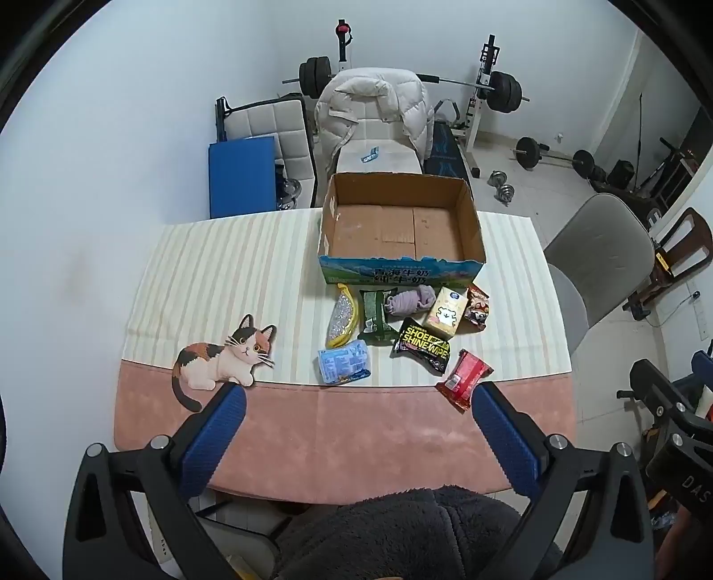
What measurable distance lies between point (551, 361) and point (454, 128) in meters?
1.812

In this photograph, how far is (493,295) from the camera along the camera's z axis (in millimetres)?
545

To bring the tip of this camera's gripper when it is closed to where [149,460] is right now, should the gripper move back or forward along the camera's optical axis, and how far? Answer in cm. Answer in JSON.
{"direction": "back", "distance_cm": 7.2}

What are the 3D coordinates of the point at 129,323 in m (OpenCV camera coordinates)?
(-0.597, 0.063, 0.532)

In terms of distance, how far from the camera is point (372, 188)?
1.946ft

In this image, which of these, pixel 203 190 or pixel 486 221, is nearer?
pixel 486 221

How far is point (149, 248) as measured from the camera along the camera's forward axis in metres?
0.606

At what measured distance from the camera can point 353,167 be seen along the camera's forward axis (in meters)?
1.115

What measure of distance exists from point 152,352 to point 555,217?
2176mm

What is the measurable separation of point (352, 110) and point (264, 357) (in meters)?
1.123

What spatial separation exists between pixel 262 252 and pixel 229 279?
0.327 feet

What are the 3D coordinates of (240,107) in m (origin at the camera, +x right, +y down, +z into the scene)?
(-0.460, -0.748, 0.811)

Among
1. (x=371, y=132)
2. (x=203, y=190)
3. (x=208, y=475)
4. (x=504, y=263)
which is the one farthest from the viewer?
(x=371, y=132)

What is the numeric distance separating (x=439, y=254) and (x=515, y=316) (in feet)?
0.711

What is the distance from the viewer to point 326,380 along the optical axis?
0.463 meters

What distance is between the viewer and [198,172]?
30.98 inches

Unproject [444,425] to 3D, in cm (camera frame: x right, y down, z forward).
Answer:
(15.3, 22.5, 44.0)

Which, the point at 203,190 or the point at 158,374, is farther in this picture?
the point at 203,190

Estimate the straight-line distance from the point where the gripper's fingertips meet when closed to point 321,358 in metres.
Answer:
0.349

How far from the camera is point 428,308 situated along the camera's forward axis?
0.510 m

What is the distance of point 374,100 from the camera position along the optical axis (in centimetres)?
101.0

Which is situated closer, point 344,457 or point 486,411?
point 486,411

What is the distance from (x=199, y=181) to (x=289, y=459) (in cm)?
91.7

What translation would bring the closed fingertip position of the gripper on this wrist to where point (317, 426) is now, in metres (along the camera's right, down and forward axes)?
(-0.074, 0.190, 0.318)

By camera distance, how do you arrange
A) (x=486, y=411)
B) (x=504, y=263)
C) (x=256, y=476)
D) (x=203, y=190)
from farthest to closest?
1. (x=203, y=190)
2. (x=504, y=263)
3. (x=256, y=476)
4. (x=486, y=411)

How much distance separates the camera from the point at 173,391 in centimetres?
47.0

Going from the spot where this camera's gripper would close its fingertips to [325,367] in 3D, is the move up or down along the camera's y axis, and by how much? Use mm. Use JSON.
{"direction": "down", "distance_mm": 82}
